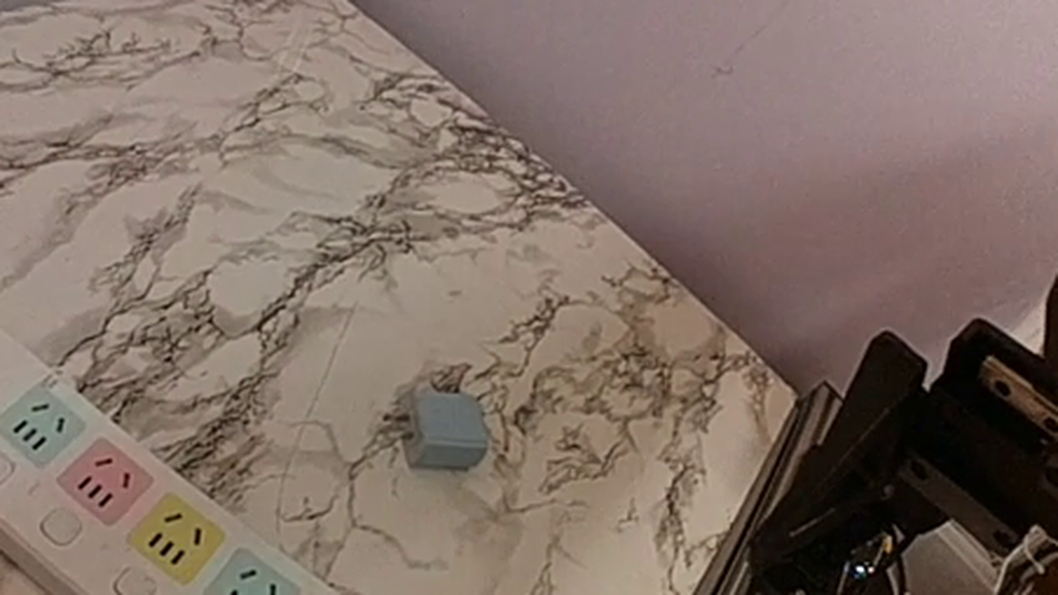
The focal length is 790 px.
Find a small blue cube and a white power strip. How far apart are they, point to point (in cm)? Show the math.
Small blue cube: pixel (445, 439), depth ≈ 44.3 cm
White power strip: pixel (118, 537), depth ≈ 30.6 cm
Offset across the image ≈ 13.5 cm
Depth offset = 44.3 - 30.6 = 13.7 cm
Distance = √(offset across the image² + depth offset²) = √(13.5² + 13.7²) = 19.2 cm
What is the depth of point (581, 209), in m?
0.749
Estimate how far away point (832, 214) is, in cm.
69.8
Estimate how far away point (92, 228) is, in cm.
43.9
